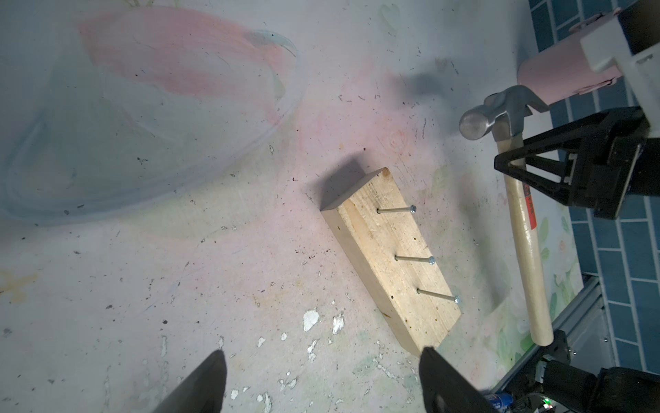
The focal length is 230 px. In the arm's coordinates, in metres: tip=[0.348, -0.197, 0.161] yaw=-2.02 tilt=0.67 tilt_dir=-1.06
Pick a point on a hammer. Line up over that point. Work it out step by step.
Hammer: pixel (498, 116)
Where the gripper would land: (260, 285)
Offset right in the picture ≈ 0.215 m
Offset up in the picture ≈ 0.157 m
Picture right, in the arm's axes = (cos(yaw), sin(yaw)) = (cos(-2.02), sin(-2.02)) = (-0.434, -0.901)
Picture up, in the arm's axes = (-sin(yaw), cos(yaw)) = (0.901, -0.434)
Move = offset right * picture right + offset up * picture up = 0.215 * (-0.434, -0.901) + 0.157 * (0.901, -0.434) = (0.048, -0.262) m
New position = tip + move = (0.348, -0.197) + (0.048, -0.262) = (0.396, -0.459) m
Length of the move = sqrt(0.048^2 + (-0.262)^2) = 0.266 m
Already lined up (within 0.02 m)? 0.266 >= 0.02, so no
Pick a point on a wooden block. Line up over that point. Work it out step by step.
Wooden block: pixel (374, 237)
Where the gripper would land: (260, 285)
Offset right in the picture ≈ 0.109 m
Offset up in the picture ≈ 0.044 m
Picture right, in the arm's axes = (cos(yaw), sin(yaw)) = (cos(-2.02), sin(-2.02)) = (-0.434, -0.901)
Picture up, in the arm's axes = (-sin(yaw), cos(yaw)) = (0.901, -0.434)
Move = offset right * picture right + offset up * picture up = 0.109 * (-0.434, -0.901) + 0.044 * (0.901, -0.434) = (-0.008, -0.117) m
New position = tip + move = (0.348, -0.197) + (-0.008, -0.117) = (0.340, -0.314) m
Length of the move = sqrt((-0.008)^2 + (-0.117)^2) = 0.117 m
Already lined up (within 0.02 m)? 0.117 >= 0.02, so no
